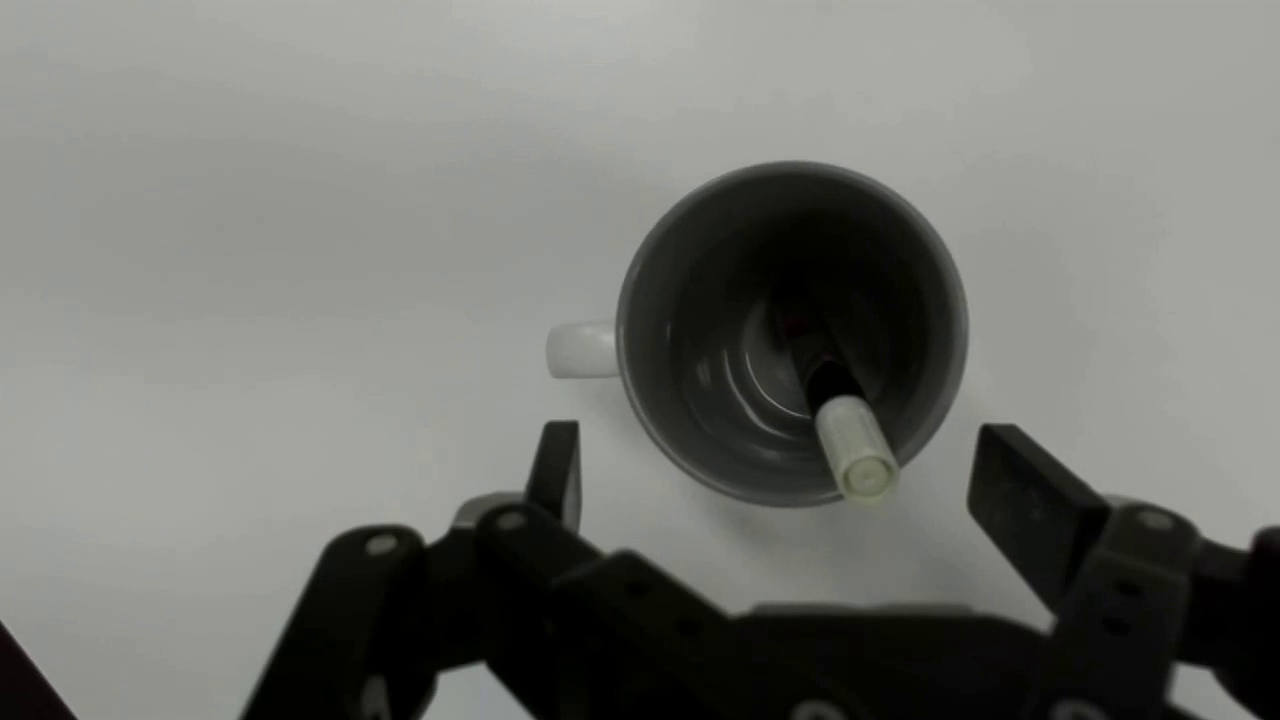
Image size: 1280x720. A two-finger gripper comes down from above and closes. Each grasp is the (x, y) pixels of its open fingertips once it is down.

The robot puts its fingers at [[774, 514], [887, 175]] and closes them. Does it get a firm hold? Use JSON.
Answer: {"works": true}

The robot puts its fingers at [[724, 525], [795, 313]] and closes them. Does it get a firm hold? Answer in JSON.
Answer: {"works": true}

